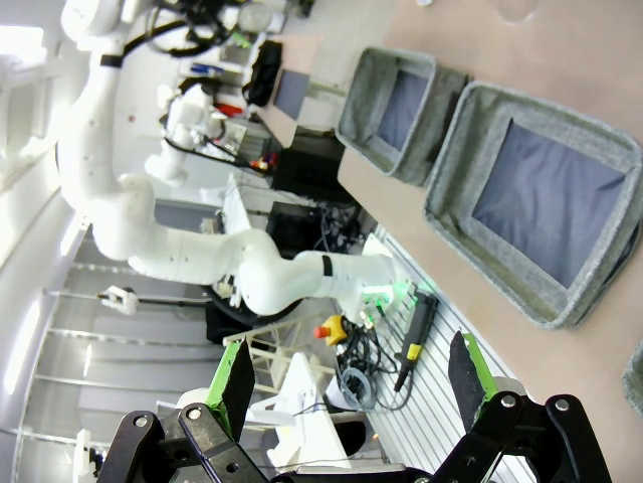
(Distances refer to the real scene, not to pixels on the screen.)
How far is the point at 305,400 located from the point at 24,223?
286.8 cm

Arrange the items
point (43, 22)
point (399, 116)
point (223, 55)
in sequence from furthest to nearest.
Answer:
point (223, 55), point (43, 22), point (399, 116)

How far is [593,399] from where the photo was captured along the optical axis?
0.315 meters

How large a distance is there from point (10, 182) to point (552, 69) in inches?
122.83

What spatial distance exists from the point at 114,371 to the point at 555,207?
4.029m

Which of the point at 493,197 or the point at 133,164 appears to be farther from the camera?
the point at 133,164

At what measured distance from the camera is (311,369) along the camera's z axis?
3.736ft

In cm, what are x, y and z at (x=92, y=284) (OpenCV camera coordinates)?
(-279.5, 39.4, 396.4)

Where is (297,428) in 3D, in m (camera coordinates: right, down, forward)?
(-0.069, 0.570, 1.107)

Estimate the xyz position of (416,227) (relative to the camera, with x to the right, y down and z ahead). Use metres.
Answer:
(0.179, -0.045, 0.663)

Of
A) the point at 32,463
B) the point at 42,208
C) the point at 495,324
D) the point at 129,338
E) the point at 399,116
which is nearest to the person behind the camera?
the point at 495,324

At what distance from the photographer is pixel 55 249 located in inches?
133.12

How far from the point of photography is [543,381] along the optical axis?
38.7cm

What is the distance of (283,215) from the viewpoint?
3.000 m

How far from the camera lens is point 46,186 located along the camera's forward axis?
9.334ft

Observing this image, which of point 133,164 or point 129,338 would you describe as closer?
point 129,338

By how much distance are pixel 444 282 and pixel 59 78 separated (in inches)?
146.02

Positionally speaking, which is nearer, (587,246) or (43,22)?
(587,246)

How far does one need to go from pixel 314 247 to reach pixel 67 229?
3.101 metres

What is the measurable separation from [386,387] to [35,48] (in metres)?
3.143

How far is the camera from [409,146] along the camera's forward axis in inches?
22.54

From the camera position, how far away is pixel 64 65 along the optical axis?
2.610m

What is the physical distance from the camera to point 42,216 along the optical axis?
2845 mm
